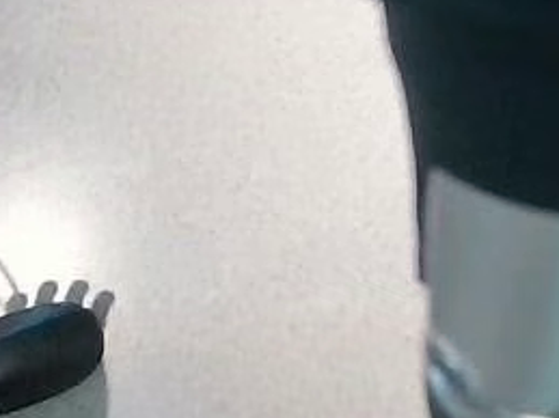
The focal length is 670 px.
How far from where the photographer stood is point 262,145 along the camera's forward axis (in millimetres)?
519

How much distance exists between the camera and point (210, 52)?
0.525m

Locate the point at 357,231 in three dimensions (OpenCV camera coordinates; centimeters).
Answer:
(5.5, 1.6, 52.4)

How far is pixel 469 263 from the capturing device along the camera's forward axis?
0.068 meters

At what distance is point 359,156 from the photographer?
54.0 cm

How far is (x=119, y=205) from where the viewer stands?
477mm

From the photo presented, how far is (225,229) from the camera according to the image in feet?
1.624

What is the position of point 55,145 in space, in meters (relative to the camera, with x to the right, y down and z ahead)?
(-0.163, -0.046, 0.473)

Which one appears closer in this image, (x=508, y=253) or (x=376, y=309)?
(x=508, y=253)

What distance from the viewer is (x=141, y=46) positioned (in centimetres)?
51.0

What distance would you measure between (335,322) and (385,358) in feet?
0.136

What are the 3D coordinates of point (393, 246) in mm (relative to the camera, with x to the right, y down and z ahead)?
(82, 27, 529)

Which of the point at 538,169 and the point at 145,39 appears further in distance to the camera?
the point at 145,39

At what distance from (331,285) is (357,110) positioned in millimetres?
141

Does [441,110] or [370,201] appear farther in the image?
[370,201]

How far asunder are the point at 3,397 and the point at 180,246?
155mm

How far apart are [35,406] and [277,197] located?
0.735ft

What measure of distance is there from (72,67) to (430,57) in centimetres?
47.3

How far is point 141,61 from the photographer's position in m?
0.507

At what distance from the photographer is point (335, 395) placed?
19.24 inches

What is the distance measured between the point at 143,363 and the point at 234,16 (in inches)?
10.99
